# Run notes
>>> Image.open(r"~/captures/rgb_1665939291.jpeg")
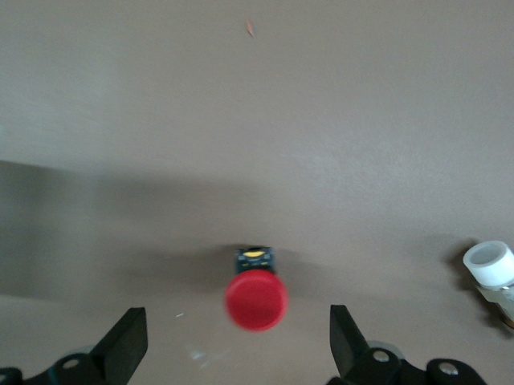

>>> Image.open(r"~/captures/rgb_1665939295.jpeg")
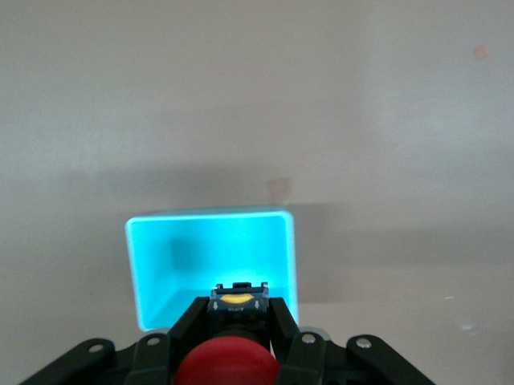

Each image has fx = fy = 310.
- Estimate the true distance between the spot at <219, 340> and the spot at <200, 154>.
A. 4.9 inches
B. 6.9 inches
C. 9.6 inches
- C
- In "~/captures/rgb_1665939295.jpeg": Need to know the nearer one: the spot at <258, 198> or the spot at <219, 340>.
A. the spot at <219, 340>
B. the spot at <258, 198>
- A
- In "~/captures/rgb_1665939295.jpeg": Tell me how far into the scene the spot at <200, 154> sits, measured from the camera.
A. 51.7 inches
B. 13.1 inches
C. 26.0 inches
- B
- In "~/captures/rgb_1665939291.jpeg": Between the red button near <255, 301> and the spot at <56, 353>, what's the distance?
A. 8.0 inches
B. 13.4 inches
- A
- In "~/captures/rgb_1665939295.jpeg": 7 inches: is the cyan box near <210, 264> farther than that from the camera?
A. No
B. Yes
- B
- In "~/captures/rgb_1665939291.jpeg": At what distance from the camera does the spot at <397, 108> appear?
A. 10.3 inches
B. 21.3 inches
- A
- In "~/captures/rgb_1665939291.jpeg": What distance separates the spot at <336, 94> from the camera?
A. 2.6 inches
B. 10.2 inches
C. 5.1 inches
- B
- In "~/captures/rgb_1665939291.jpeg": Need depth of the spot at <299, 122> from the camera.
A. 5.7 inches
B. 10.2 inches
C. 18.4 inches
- B
